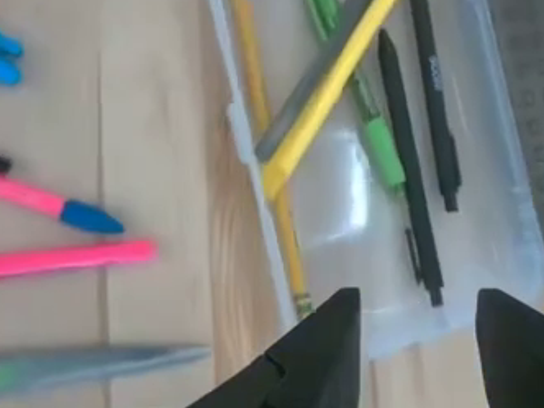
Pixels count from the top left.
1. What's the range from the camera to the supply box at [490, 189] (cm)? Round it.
27
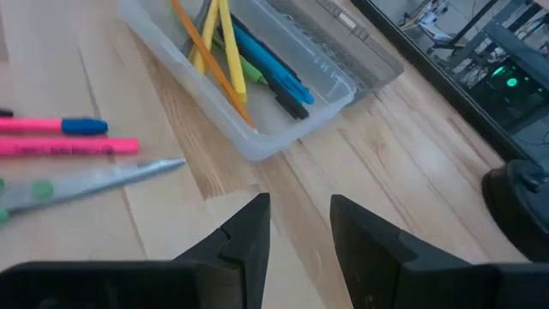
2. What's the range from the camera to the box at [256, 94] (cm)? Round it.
27
